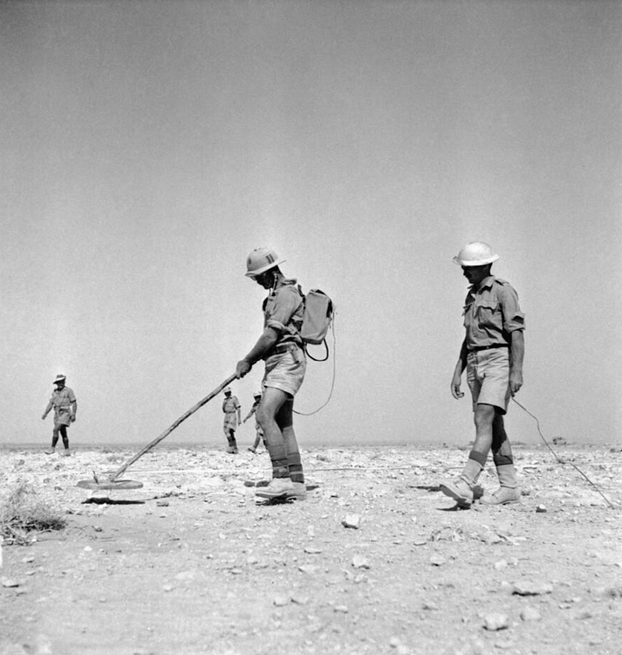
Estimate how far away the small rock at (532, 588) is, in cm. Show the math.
Opposite edges: (511, 589), (552, 589)
Actual span ≈ 21.1 cm
Span in pixels = 552 − 511 = 41 px
Focal length ≈ 700 px
Depth = focal length × actual span ÷ span in pixels = 700 × 21.1 ÷ 41 = 360.2 cm
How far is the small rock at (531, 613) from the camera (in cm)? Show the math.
Opposite edges: (520, 615), (541, 615)
Actual span ≈ 9.7 cm
Span in pixels = 541 − 520 = 21 px
Depth = focal length × actual span ÷ span in pixels = 700 × 9.7 ÷ 21 = 323.3 cm
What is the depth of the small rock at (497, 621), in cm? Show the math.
Opposite edges: (482, 624), (508, 624)
Actual span ≈ 11.9 cm
Span in pixels = 508 − 482 = 26 px
Depth = focal length × actual span ÷ span in pixels = 700 × 11.9 ÷ 26 = 320.4 cm
